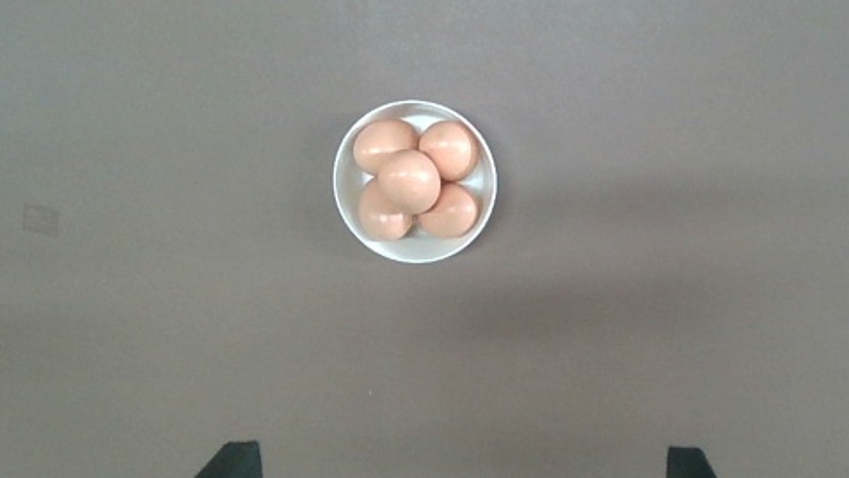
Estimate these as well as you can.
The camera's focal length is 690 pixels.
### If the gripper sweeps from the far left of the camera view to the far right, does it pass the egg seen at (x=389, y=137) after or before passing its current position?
before

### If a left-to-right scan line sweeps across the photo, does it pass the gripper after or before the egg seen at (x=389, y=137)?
after

